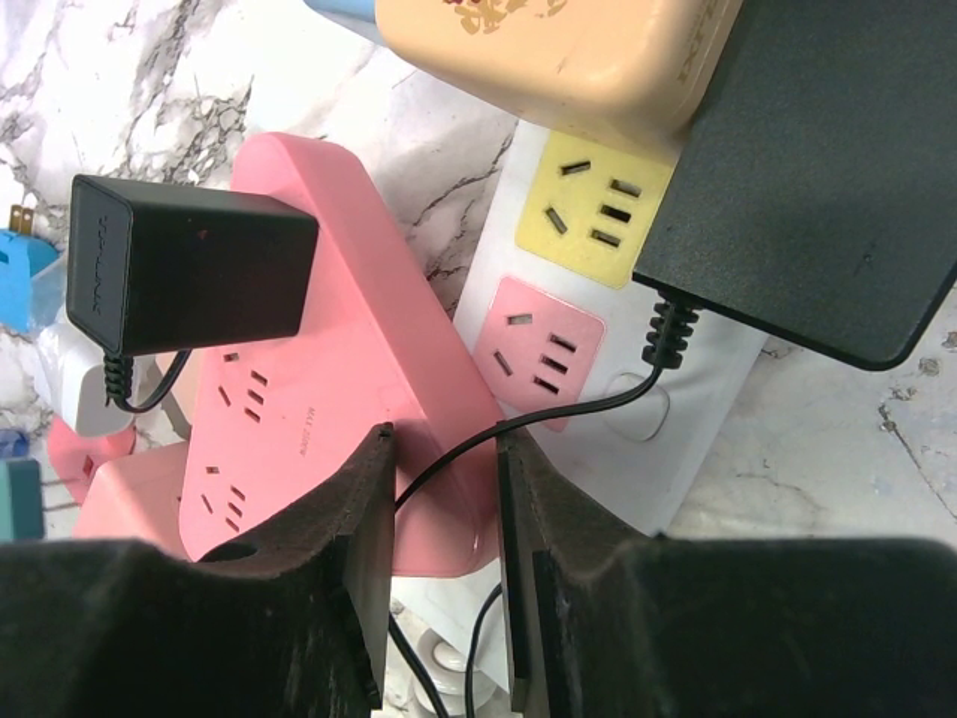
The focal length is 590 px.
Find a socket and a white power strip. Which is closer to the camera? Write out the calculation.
Socket: pixel (536, 347), depth ≈ 15.6 cm
White power strip: pixel (636, 455), depth ≈ 17.8 cm
Depths: 15.6 < 17.8
Closer to the camera: socket
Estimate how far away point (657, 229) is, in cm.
9.7
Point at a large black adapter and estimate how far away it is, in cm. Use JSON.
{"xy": [177, 268], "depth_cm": 12.5}
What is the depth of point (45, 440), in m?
0.37
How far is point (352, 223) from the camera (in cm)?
15.6
